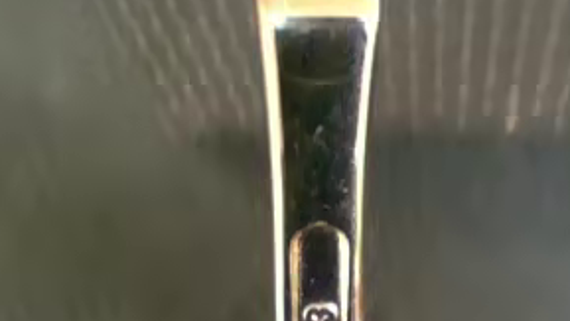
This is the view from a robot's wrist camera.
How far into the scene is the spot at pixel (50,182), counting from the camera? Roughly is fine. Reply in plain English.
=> Measured from the camera, the spot at pixel (50,182) is 0.35 m away.
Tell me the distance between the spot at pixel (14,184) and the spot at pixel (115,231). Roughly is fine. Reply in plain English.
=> From the spot at pixel (14,184) to the spot at pixel (115,231) it is 0.07 m.
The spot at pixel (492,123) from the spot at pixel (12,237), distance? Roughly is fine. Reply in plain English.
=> Taking depth into account, the spot at pixel (492,123) and the spot at pixel (12,237) are 0.26 m apart.
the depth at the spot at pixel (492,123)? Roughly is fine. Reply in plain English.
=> In camera coordinates, the spot at pixel (492,123) has a depth of 0.32 m.
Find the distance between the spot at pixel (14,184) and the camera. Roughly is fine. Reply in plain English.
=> The range from the camera to the spot at pixel (14,184) is 0.35 m.
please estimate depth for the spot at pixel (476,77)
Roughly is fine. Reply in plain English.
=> The range from the camera to the spot at pixel (476,77) is 0.30 m.
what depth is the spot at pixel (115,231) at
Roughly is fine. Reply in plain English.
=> The scene depth at the spot at pixel (115,231) is 0.33 m.
